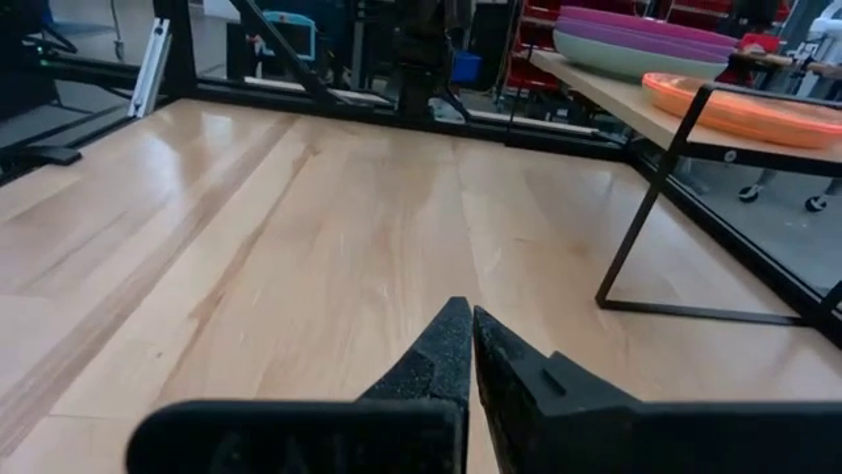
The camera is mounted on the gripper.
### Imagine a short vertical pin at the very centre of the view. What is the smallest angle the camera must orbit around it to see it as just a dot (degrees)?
59

